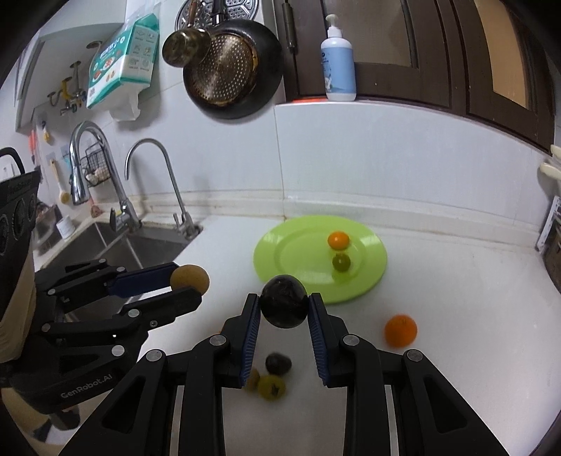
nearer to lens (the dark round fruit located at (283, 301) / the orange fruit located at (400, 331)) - The dark round fruit.
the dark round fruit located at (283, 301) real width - 2.9cm.
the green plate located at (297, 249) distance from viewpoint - 37.9cm.
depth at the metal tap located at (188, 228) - 47.5cm.
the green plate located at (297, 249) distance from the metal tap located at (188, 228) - 27.0cm.
